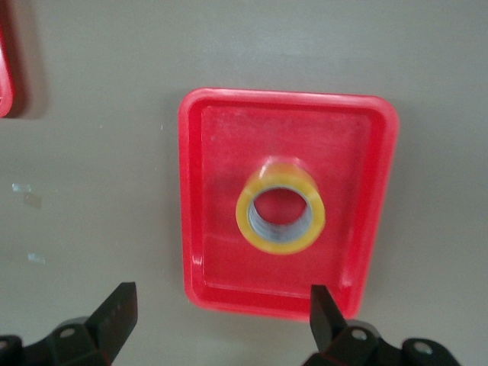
is the red tray at (341, 135) over 0.6 meters wide
(yes/no) -> No.
